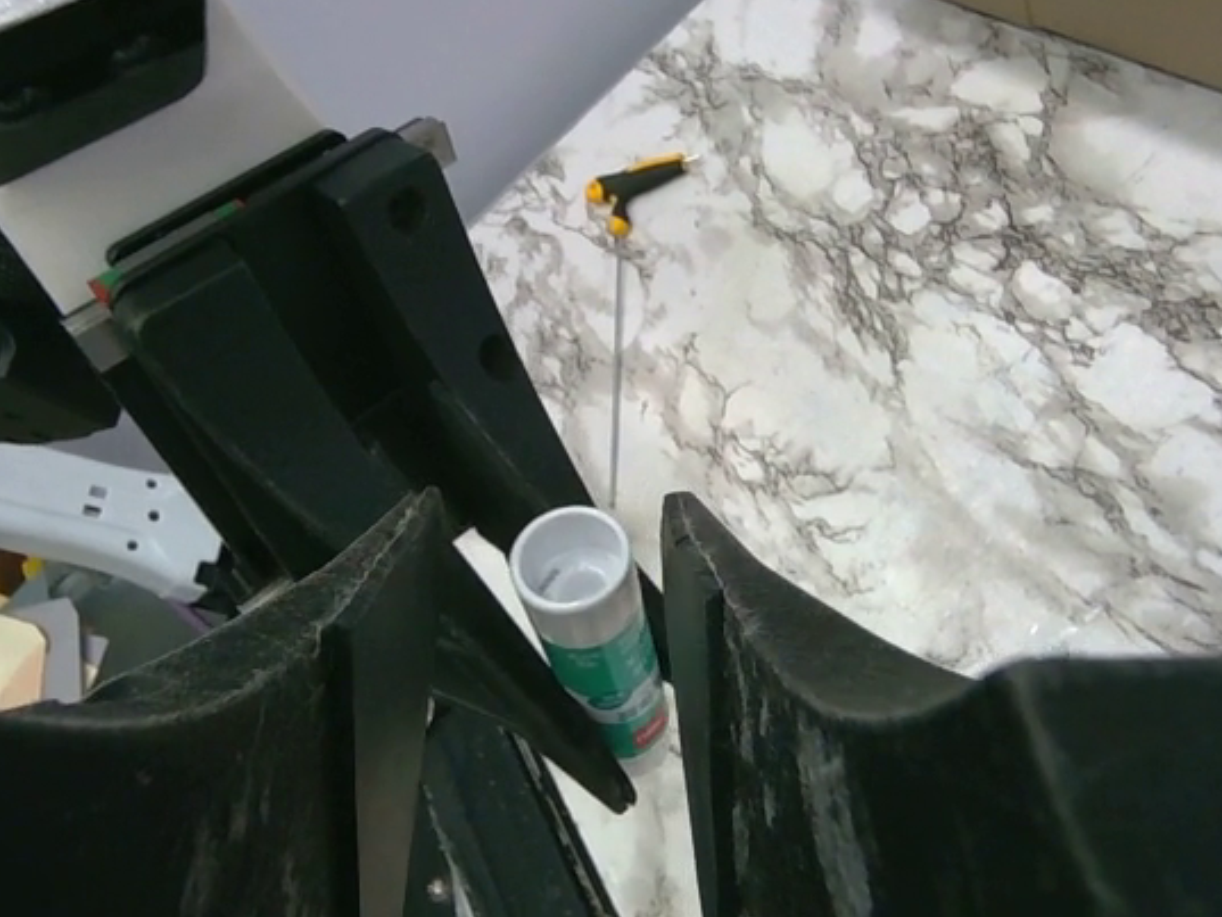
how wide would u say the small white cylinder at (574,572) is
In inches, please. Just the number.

0.7

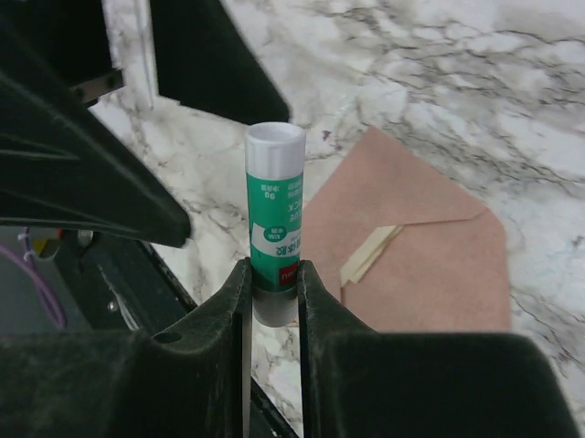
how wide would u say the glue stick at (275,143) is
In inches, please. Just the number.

0.7

